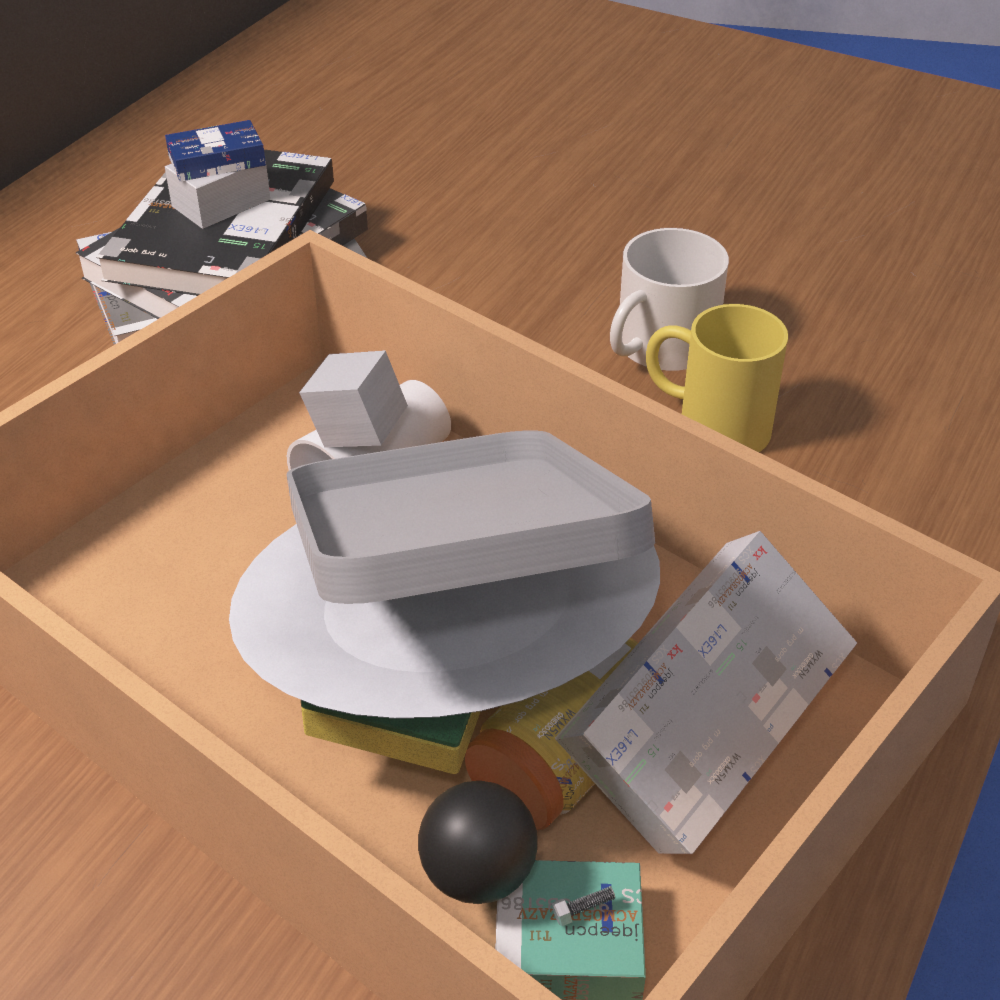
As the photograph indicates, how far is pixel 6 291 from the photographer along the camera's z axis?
4.217ft

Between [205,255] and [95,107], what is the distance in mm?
409

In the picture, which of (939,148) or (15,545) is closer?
(15,545)

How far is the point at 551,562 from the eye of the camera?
28.28 inches

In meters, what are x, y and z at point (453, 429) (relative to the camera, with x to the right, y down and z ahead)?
(-0.037, -0.056, 1.137)

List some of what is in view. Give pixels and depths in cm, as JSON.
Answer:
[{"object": "box", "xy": [218, 194], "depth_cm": 120.7}, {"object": "cube", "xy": [354, 399], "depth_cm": 97.0}]

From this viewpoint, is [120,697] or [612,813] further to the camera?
[612,813]

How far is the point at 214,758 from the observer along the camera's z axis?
0.764 metres

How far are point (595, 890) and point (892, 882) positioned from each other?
183 millimetres

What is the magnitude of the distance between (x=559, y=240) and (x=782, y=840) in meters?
0.753

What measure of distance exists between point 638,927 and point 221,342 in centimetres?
55.6

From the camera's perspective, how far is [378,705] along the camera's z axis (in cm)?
77.2

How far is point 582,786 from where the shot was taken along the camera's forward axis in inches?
33.15

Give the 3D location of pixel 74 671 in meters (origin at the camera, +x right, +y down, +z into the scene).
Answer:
(-0.249, 0.100, 0.834)

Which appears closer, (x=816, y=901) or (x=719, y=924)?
(x=719, y=924)

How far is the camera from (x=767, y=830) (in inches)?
34.17

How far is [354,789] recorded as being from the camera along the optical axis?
890 millimetres

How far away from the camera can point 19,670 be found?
0.907m
